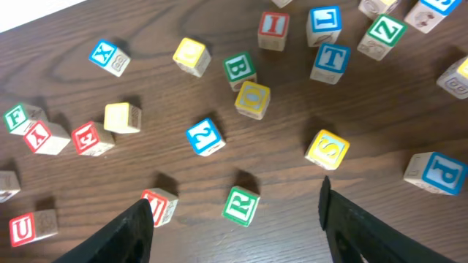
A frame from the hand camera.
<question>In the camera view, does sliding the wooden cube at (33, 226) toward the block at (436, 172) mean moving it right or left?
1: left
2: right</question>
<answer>2</answer>
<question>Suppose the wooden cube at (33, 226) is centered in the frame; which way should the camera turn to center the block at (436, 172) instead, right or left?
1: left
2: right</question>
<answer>2</answer>
